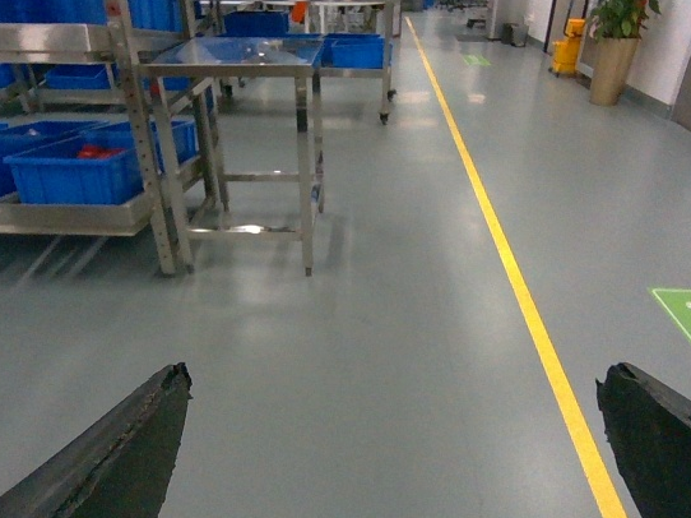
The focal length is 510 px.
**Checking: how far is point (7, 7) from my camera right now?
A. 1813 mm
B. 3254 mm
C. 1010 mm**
A

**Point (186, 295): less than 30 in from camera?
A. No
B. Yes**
A

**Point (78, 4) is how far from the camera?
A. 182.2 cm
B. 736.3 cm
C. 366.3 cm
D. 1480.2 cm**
A

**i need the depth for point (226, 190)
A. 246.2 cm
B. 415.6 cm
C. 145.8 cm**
A

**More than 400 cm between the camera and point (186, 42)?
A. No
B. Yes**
A

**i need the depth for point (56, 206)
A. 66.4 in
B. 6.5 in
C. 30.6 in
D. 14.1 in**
A

